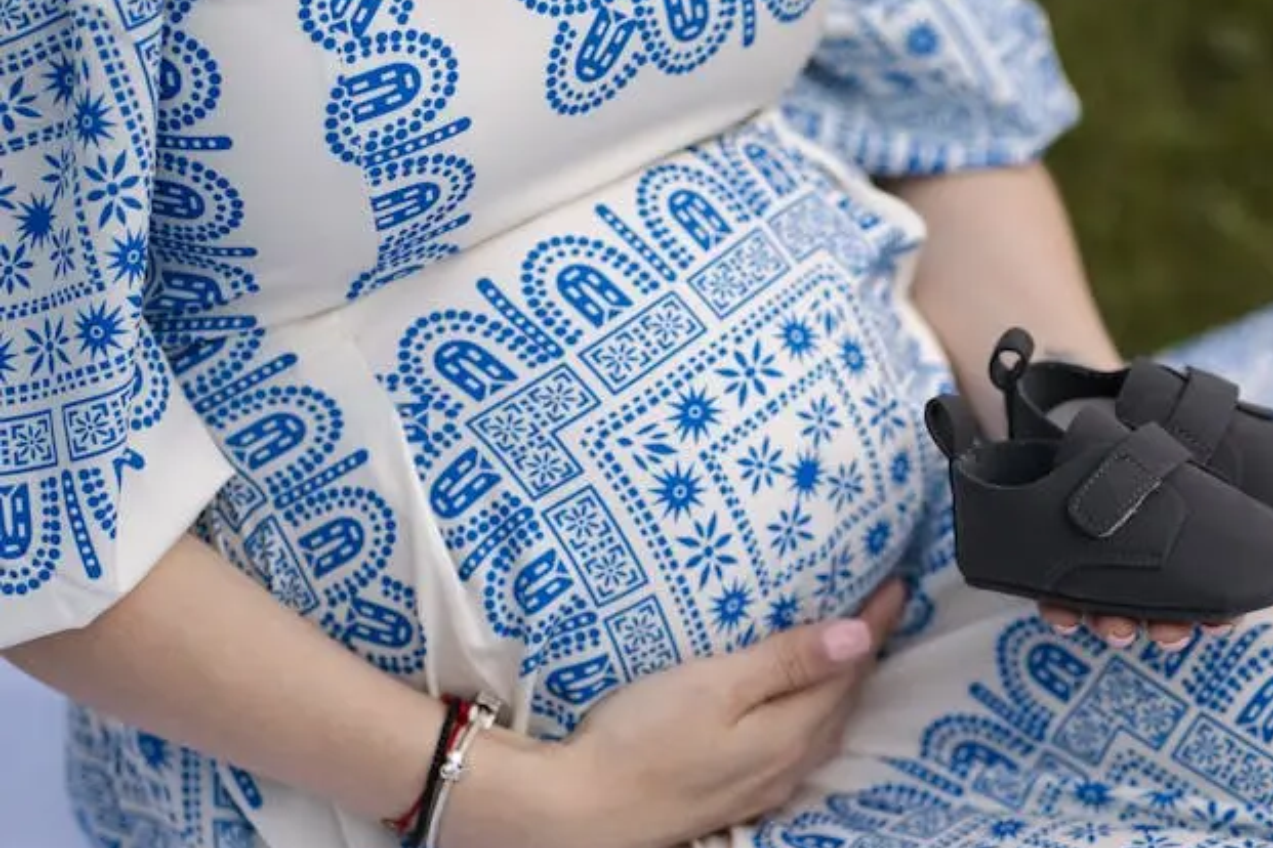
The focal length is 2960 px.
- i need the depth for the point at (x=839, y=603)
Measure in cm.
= 98.5
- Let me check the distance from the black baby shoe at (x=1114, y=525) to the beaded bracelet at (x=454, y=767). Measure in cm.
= 22.1
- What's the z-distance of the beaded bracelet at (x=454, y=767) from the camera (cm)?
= 92.4
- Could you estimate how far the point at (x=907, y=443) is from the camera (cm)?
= 98.2
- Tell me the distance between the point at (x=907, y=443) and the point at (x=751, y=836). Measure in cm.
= 14.0
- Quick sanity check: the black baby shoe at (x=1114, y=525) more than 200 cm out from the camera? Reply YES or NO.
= NO
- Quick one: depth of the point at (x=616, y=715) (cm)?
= 94.0
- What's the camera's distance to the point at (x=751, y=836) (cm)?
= 97.7
